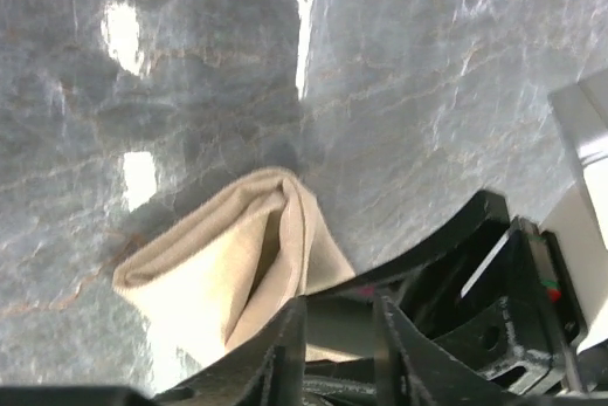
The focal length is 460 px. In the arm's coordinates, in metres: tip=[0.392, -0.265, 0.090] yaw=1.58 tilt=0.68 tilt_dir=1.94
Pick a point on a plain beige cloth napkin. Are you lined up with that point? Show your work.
Plain beige cloth napkin: at (257, 247)
Where the gripper would land if lowered vertically: (251, 221)
Offset right in the image ≈ 0.001 m
Offset up in the image ≈ -0.013 m
Image right, in the arm's axes = (cos(yaw), sin(yaw)) = (cos(1.58), sin(1.58)) = (-0.009, 1.000)
Image up, in the arm's axes = (-sin(yaw), cos(yaw)) = (-1.000, -0.009)
Move = offset right × image right + offset up × image up = 0.001 × (-0.009, 1.000) + (-0.013) × (-1.000, -0.009) = (0.013, 0.001) m
Target = tip + move = (0.392, -0.265) + (0.013, 0.001) = (0.405, -0.264) m
Length of the move = √(0.013² + 0.001²) = 0.013 m
Lined up (within 0.02 m)? 0.013 < 0.02, so yes
